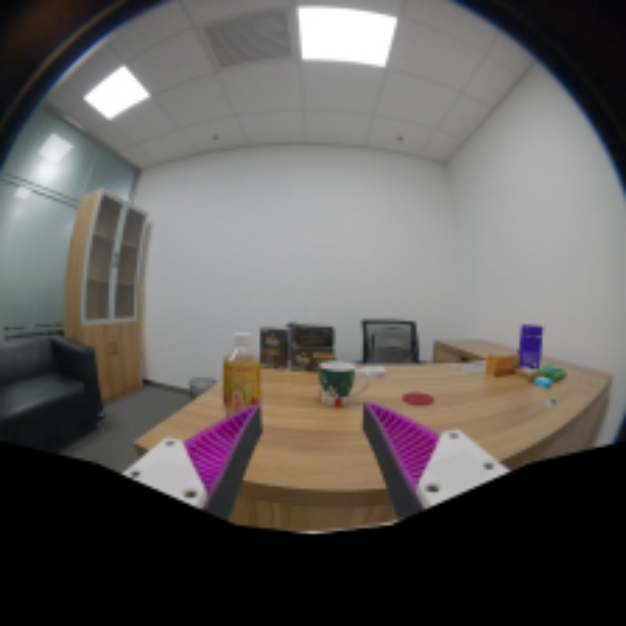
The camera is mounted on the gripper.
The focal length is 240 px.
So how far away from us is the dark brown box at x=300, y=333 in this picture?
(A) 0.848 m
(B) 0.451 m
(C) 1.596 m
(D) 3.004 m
A

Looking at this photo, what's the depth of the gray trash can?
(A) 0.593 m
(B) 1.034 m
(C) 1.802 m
C

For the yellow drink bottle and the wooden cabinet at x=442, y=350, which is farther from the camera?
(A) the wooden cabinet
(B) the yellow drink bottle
A

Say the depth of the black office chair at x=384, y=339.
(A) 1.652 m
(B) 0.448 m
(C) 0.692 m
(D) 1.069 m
A

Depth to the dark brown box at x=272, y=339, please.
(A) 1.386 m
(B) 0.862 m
B

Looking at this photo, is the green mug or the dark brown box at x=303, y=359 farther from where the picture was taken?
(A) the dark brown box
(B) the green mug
A

